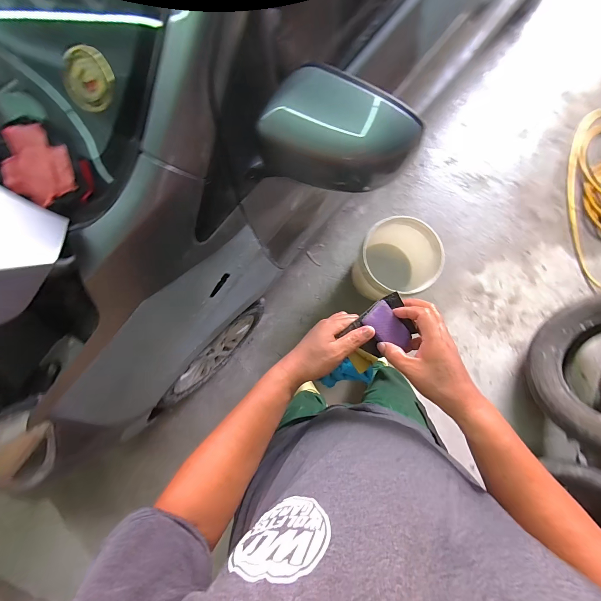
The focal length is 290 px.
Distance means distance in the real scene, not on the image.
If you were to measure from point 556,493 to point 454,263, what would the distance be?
1351 mm

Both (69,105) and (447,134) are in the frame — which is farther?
(447,134)

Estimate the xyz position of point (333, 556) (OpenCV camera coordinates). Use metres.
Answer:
(0.024, 0.184, 0.206)

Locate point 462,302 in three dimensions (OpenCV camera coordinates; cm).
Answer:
(82.6, 1.2, 145.9)

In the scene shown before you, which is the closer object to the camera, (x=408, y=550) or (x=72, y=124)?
(x=408, y=550)

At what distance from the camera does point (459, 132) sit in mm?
1574

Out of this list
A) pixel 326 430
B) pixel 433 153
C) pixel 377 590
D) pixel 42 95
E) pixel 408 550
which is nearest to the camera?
pixel 377 590

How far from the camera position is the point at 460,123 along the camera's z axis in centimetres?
156.1

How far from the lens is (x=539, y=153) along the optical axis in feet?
5.141

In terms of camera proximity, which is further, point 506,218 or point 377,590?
point 506,218

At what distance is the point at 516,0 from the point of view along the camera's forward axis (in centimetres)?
129.9

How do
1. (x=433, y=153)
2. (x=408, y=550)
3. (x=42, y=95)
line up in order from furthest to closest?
(x=433, y=153) → (x=42, y=95) → (x=408, y=550)

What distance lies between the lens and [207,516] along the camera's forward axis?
0.335 m

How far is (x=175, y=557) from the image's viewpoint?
255 millimetres

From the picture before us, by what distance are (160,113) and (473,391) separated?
565mm

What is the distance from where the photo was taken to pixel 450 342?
36.2 centimetres

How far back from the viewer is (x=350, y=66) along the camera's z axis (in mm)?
564

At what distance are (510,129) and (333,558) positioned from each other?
7.021 ft

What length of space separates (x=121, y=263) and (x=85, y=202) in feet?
0.379

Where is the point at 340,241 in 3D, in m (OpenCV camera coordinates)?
(0.214, -0.313, 1.518)

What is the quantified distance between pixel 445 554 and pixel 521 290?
5.336 ft

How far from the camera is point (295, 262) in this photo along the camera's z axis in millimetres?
1476

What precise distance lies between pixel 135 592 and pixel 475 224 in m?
1.784
